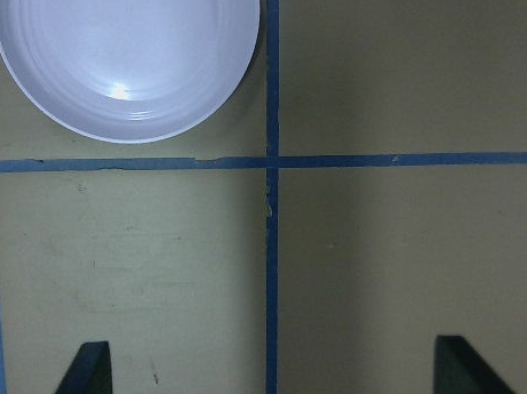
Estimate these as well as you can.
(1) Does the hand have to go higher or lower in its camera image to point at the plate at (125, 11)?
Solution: Up.
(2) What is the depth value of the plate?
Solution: Roughly 16.4 inches.
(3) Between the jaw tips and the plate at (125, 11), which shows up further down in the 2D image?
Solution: The jaw tips.
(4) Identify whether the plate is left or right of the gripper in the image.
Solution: Left.
